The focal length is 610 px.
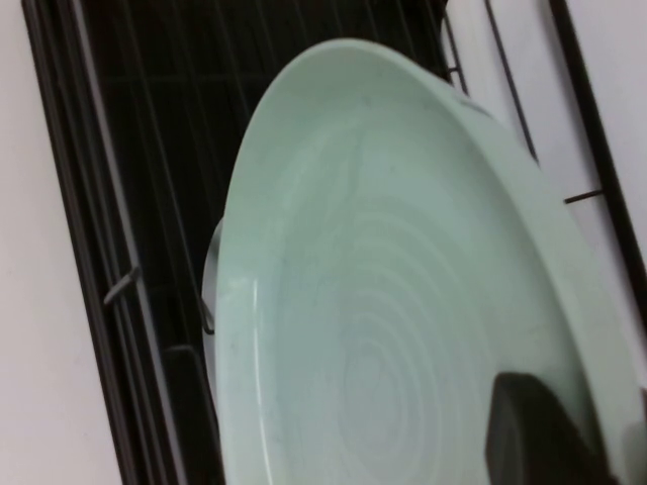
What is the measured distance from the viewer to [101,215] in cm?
33.4

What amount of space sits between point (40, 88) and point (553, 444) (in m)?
0.347

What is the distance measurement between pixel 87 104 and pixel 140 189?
54 millimetres

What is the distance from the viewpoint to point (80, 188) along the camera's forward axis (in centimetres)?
33.7

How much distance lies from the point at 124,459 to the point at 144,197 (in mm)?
142

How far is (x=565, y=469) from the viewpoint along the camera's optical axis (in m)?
0.083

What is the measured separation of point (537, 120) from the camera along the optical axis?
0.447 m

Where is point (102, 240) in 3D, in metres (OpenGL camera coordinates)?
(-0.118, 0.008, -0.331)

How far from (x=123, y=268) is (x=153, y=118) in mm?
90

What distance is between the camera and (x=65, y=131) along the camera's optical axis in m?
0.341

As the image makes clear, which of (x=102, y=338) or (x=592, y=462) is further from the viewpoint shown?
(x=102, y=338)

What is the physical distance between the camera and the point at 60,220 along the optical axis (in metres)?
0.346

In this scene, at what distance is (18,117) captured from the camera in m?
0.346

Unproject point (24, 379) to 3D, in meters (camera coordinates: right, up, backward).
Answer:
(-0.156, -0.065, -0.325)

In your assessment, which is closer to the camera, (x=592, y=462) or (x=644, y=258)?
(x=592, y=462)

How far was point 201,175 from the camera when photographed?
0.366 metres
